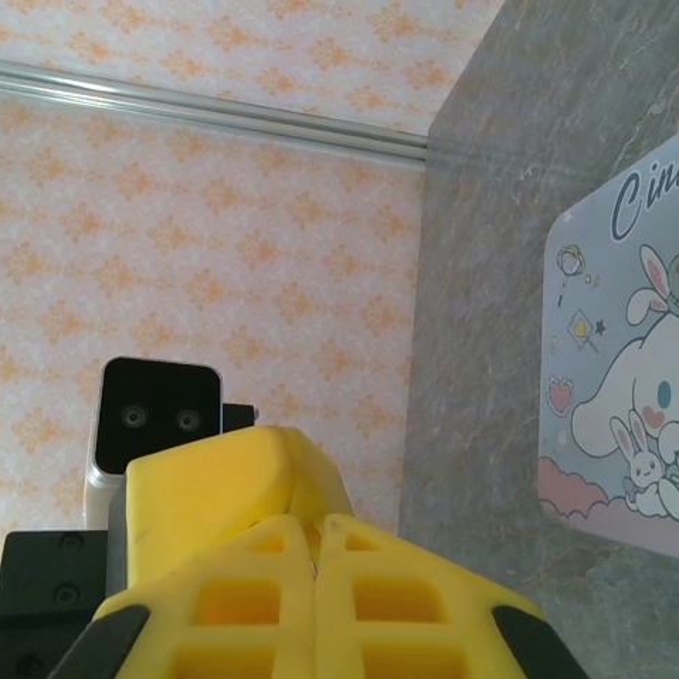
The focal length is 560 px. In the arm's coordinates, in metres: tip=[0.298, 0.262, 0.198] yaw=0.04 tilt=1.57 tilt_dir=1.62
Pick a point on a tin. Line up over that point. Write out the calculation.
Tin: pixel (668, 397)
Where the gripper would land: (321, 544)
Error right in the picture: about 0.002 m
Error up in the picture: about 0.071 m
Picture right, in the arm's axes = (cos(yaw), sin(yaw)) = (cos(0.04), sin(0.04)) = (0.999, 0.040)
Picture up, in the arm's axes = (-sin(yaw), cos(yaw)) = (-0.040, 0.999)
Move = error right * picture right + error up * picture up = 0.002 * (0.999, 0.040) + 0.071 * (-0.040, 0.999) = (-0.001, 0.071) m
Target = tip + move = (0.298, 0.262) + (-0.001, 0.071) = (0.297, 0.333) m
Distance to move = sqrt((-0.001)^2 + 0.071^2) = 0.071 m
Already lined up (within 0.02 m)? 0.071 >= 0.02, so no
